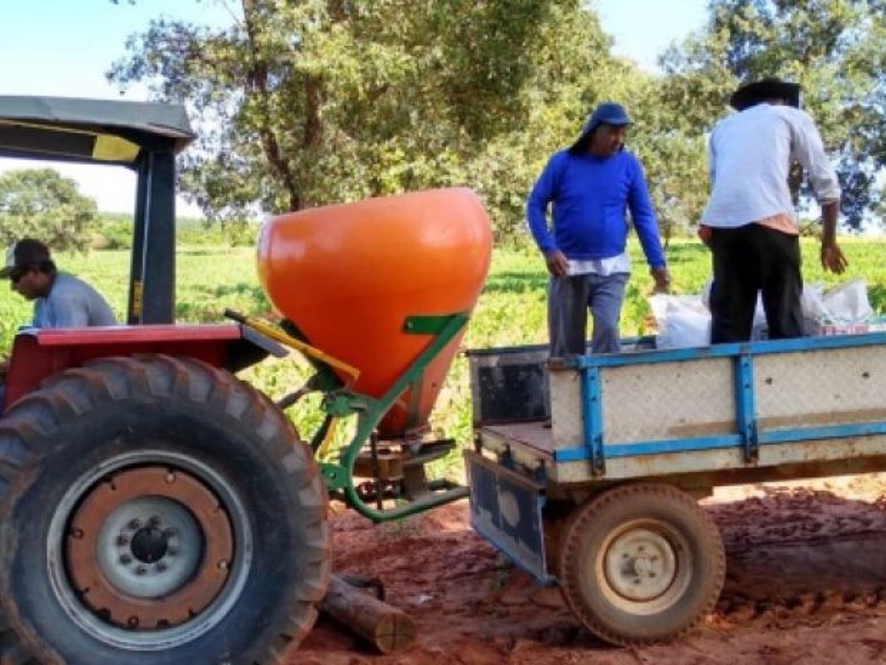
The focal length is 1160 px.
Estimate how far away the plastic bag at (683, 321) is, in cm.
595.7
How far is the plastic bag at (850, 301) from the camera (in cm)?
562.5
